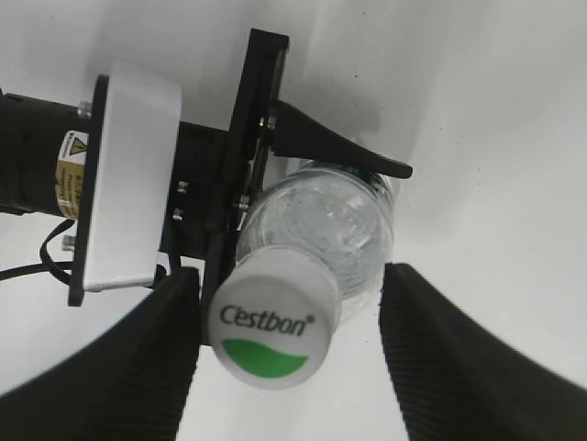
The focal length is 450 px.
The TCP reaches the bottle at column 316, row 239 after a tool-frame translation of 0.9 centimetres right, 0.1 centimetres up and 3.0 centimetres forward.
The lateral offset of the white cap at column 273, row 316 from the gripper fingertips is 0.4 centimetres left.
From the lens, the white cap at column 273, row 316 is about 9.6 centimetres away.
